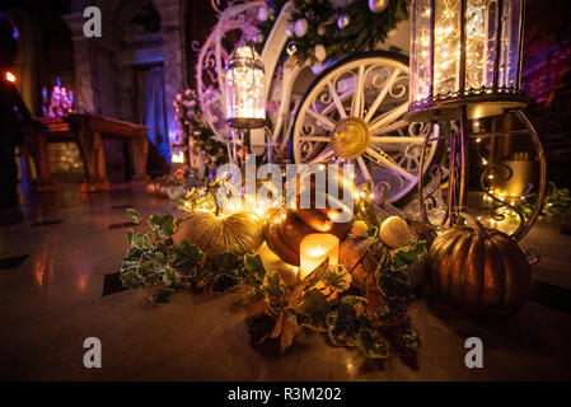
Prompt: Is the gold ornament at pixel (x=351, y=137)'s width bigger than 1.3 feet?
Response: no

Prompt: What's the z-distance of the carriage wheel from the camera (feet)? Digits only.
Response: 5

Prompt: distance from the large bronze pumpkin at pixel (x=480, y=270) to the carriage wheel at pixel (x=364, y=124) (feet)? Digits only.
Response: 3

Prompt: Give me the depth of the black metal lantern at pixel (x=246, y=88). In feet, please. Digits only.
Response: 5

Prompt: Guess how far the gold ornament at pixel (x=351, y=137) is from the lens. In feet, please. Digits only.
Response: 5

